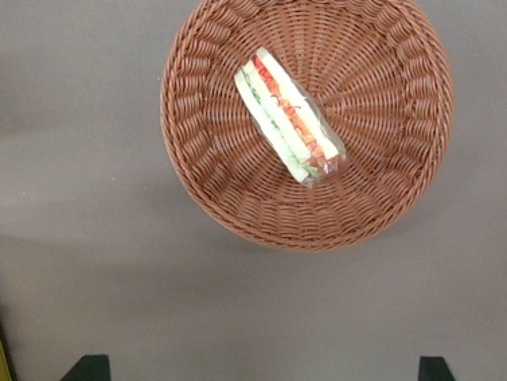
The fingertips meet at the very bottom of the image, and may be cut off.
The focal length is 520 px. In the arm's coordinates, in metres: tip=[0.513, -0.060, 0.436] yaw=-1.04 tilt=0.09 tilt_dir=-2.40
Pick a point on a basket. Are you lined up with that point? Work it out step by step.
Basket: pixel (347, 34)
Where the gripper would land: (285, 168)
Offset right in the image ≈ 0.066 m
Offset up in the image ≈ 0.120 m
Image right, in the arm's axes = (cos(yaw), sin(yaw)) = (cos(-1.04), sin(-1.04)) = (0.506, -0.862)
Image up, in the arm's axes = (-sin(yaw), cos(yaw)) = (0.862, 0.506)
Move = offset right × image right + offset up × image up = 0.066 × (0.506, -0.862) + 0.120 × (0.862, 0.506) = (0.137, 0.004) m
Goal = tip + move = (0.513, -0.060) + (0.137, 0.004) = (0.650, -0.056) m
Distance to move = √(0.137² + 0.004²) = 0.137 m
Lined up (within 0.02 m)? 0.137 ≥ 0.02, so no
